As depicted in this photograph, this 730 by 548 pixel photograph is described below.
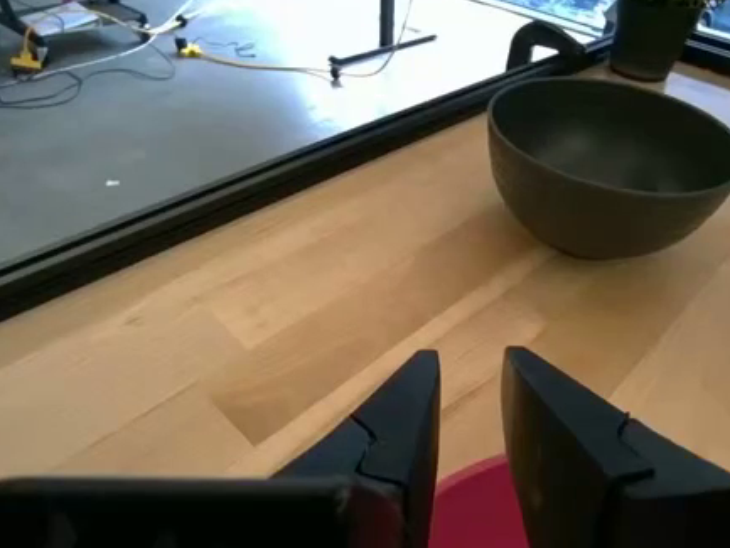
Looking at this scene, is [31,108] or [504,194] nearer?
[504,194]

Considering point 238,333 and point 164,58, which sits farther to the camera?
point 164,58

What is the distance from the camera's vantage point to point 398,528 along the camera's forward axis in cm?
5.4

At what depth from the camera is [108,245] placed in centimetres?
31.7

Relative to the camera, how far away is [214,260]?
1.073 ft

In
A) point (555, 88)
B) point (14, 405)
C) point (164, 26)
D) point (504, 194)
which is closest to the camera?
point (14, 405)

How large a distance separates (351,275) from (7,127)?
7.652 feet

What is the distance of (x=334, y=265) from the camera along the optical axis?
326 millimetres

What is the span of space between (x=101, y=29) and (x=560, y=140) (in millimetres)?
3205

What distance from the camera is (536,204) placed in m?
0.300

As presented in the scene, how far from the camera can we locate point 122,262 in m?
0.321

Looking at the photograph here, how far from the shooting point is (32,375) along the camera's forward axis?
265 millimetres

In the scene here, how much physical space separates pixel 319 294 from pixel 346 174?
0.127 m

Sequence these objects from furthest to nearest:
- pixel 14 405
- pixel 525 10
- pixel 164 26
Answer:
1. pixel 525 10
2. pixel 164 26
3. pixel 14 405

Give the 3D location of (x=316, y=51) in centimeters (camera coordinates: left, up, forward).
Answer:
(24.6, 115.3, 287.9)

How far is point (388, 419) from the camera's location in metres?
0.073

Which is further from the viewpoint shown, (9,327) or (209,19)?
(209,19)

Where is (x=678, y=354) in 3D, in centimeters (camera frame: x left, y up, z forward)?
(-16.9, -4.4, 27.7)

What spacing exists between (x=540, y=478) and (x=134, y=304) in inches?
10.45

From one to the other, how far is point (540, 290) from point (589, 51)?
1.287 ft

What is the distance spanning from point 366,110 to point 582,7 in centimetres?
164.1

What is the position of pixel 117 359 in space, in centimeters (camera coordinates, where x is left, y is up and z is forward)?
(11.8, -4.1, 27.2)

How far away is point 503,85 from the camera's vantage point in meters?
0.507
